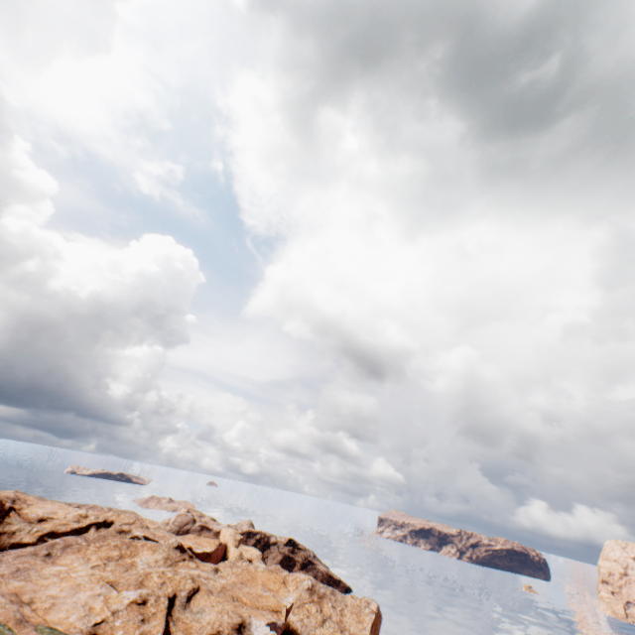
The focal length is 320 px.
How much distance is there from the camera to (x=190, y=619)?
35.1 m

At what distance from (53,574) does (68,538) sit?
1495cm

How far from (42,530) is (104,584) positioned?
3015cm

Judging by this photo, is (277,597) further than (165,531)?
No

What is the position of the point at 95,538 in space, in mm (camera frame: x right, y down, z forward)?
(-35577, 35417, 50938)

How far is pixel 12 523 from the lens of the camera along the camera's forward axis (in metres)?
54.0

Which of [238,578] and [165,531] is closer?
[238,578]

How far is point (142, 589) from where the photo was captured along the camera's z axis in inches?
1399

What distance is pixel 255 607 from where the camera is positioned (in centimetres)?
4103

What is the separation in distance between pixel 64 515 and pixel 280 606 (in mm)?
52265

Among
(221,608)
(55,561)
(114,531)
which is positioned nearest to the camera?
(221,608)

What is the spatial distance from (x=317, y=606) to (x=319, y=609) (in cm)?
67

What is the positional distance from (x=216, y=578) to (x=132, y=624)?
18689 mm

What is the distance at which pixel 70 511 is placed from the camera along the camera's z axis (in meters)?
69.3

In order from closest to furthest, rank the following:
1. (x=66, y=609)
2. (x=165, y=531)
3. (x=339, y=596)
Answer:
(x=66, y=609)
(x=339, y=596)
(x=165, y=531)

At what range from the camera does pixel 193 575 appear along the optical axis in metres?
41.8

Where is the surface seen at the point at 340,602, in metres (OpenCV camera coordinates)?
(4.46, 54.52, 60.69)

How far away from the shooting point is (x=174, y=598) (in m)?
36.9

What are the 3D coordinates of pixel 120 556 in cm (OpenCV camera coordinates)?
(-3034, 3676, 4891)

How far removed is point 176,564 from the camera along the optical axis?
169 feet

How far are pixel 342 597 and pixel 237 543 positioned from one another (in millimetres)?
30146

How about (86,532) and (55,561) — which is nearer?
(55,561)

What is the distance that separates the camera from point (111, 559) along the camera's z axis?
1854 inches
